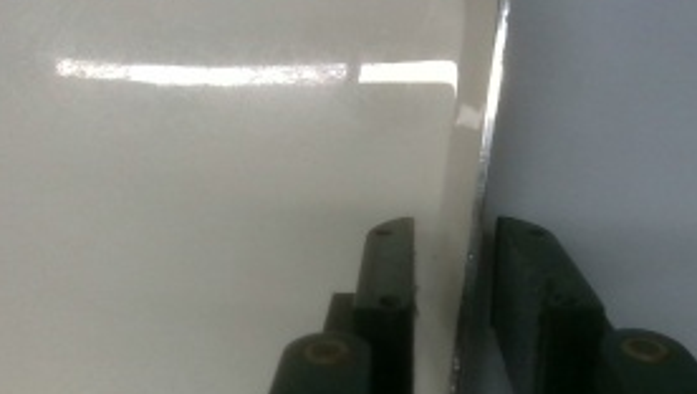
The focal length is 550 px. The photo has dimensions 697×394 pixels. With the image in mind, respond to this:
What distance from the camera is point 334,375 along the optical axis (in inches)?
2.51

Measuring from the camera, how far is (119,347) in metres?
0.126

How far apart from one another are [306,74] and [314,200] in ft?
0.096

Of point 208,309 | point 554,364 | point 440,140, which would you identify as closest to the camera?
point 554,364

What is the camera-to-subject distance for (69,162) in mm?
124

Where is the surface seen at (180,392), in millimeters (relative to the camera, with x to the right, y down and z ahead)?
(-36, 43, 122)

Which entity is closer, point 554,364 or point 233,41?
point 554,364

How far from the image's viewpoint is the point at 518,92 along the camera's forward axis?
11.4cm

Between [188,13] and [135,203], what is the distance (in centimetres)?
4.4

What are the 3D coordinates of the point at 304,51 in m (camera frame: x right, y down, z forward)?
(-0.009, -0.031, 0.120)

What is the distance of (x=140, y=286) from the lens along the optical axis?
0.401ft

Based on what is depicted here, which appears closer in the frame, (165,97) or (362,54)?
(362,54)

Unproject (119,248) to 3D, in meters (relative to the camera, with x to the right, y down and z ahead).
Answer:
(-0.048, 0.011, 0.122)

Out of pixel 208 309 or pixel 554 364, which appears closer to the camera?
pixel 554 364

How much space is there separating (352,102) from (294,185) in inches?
0.77

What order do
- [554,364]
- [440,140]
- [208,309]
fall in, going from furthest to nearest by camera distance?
[208,309], [440,140], [554,364]

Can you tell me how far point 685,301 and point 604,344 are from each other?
2.18 inches

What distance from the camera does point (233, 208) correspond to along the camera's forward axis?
0.130m

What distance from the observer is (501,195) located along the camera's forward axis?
10.0 cm

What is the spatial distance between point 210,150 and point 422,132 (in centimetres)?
5.5

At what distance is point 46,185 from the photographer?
0.127 m

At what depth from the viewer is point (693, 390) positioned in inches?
2.21
